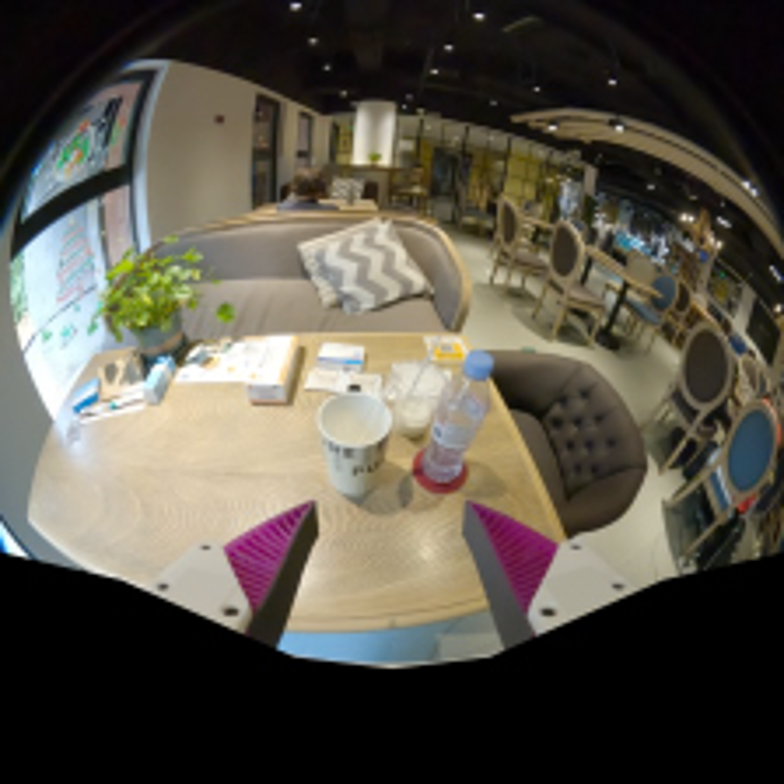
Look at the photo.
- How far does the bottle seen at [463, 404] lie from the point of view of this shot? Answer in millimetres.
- 339mm
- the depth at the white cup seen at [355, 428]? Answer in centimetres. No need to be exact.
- 41cm
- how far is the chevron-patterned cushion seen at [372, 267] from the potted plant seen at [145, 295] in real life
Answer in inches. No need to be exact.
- 38in
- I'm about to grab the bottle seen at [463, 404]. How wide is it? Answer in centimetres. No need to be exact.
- 5cm
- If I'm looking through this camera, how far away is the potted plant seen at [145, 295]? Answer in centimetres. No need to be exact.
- 45cm
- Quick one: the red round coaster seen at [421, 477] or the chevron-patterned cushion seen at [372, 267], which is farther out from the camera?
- the chevron-patterned cushion
